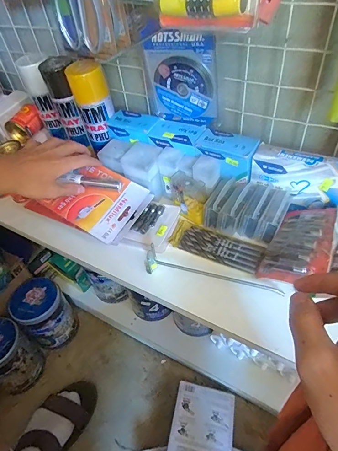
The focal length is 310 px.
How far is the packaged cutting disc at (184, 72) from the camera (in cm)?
50.6
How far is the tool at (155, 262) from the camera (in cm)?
46.3
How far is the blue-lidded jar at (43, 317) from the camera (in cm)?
78.4
